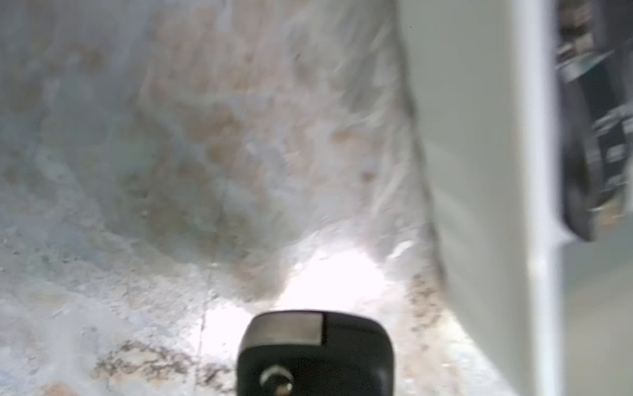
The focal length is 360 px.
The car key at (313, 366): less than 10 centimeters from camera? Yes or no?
yes

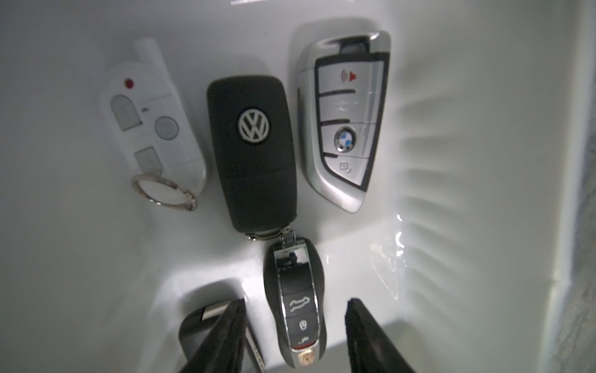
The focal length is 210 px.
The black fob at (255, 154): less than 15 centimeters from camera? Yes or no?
yes

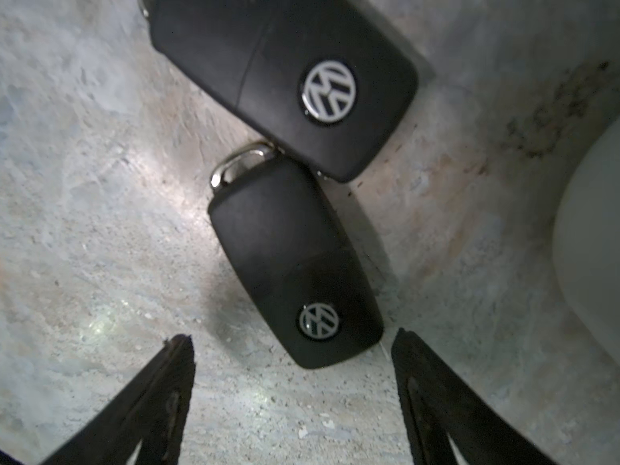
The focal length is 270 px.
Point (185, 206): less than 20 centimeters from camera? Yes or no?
yes

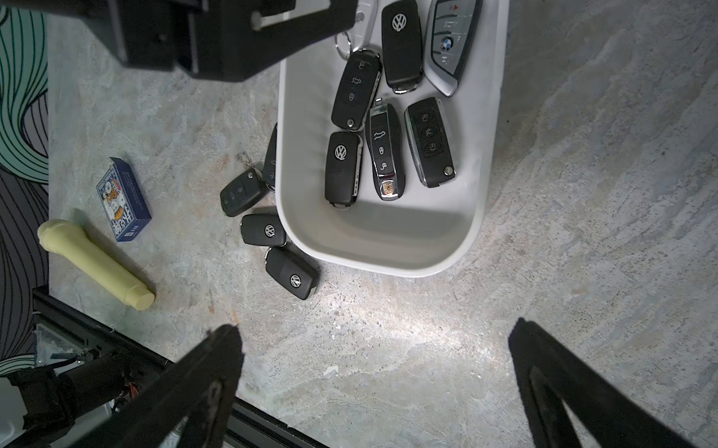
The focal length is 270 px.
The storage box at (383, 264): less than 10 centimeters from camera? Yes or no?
no

